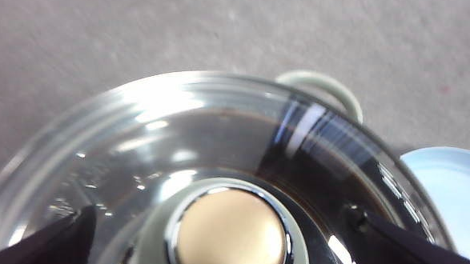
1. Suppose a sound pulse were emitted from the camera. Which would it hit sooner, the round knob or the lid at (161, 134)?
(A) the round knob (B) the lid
A
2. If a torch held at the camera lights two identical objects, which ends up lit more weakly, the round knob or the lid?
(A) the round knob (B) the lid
B
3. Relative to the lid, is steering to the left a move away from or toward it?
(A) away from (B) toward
B
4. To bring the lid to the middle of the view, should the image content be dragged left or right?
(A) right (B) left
A
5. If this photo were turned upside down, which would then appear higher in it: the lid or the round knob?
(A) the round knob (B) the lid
A
